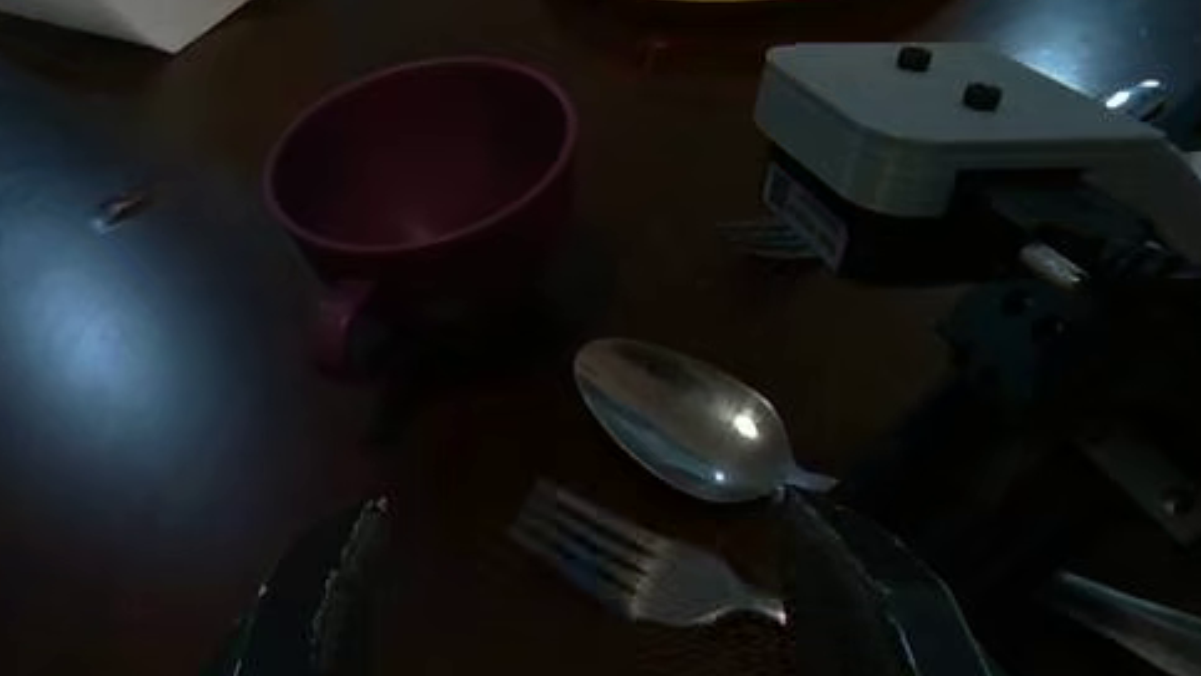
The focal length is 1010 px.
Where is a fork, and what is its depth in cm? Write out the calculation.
Location: (645, 575)
Edge pixels: (518, 517), (731, 613)
Size in pixels = sqrt((731 - 518)^2 + (613 - 517)^2) = 234 px
Physical size ≈ 6.0 cm
Distance = focal length * physical size / size in pixels = 1010 * 6.0 / 234 = 25.9 cm
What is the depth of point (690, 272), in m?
0.318
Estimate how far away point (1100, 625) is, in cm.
21.1
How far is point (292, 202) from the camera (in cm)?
30.0
